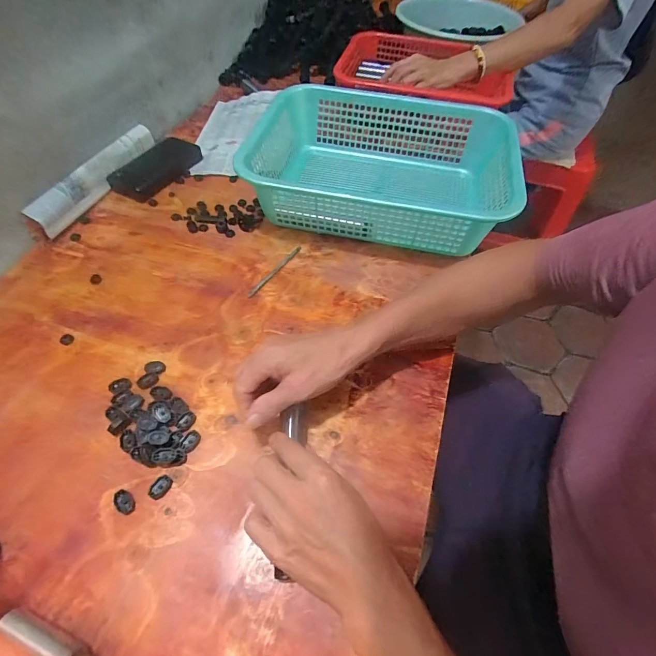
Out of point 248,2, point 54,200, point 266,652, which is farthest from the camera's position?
point 248,2

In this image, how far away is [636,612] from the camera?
261mm

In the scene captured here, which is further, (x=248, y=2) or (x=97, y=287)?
(x=248, y=2)

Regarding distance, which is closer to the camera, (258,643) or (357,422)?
(258,643)

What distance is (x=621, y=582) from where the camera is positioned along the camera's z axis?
279 mm

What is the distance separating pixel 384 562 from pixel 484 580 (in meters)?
0.246

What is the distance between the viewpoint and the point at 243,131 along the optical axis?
0.719 meters

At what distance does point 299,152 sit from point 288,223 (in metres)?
0.196

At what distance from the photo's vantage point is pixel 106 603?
0.977ft

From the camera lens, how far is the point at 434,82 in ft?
2.160

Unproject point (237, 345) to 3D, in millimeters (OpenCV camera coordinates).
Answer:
(-110, 22, 442)

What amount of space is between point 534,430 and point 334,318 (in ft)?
1.000

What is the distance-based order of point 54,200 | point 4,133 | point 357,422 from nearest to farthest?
point 357,422, point 4,133, point 54,200

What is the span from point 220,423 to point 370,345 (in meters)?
0.181

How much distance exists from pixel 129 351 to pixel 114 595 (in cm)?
24.1

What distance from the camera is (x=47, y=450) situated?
36.3cm

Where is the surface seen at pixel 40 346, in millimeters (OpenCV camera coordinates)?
(-342, 22, 431)

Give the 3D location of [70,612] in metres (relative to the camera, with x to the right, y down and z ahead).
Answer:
(-0.208, 0.230, 0.293)

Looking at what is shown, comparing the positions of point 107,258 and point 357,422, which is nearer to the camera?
point 357,422

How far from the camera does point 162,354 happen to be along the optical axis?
0.429 meters

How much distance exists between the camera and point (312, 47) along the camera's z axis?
872 mm

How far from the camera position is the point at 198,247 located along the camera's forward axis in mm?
534

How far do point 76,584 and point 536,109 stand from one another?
123.5cm
